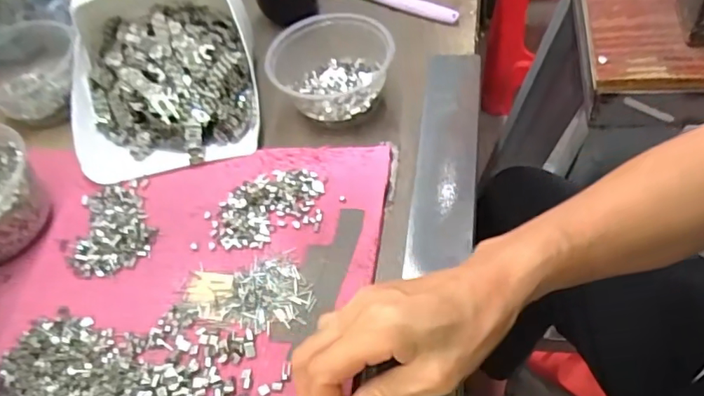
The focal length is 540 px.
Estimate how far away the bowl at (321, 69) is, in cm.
47.3
